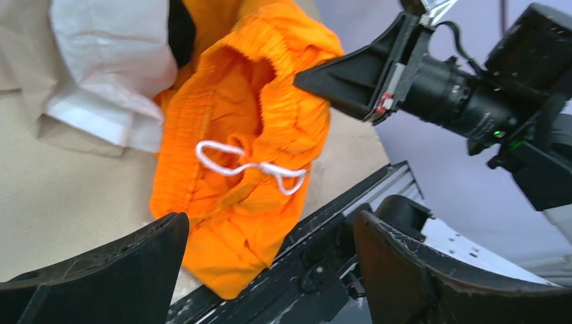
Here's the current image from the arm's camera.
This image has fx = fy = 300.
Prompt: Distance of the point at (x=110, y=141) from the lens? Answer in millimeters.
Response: ~336 millimeters

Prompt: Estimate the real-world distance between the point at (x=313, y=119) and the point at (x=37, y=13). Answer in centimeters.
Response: ~23.7 centimeters

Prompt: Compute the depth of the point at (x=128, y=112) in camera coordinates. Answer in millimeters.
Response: ~335 millimeters

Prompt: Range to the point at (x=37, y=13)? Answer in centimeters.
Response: ~22.5 centimeters

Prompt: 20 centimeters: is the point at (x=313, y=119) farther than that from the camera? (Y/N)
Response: Y

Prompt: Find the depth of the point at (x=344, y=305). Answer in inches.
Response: ~19.0 inches

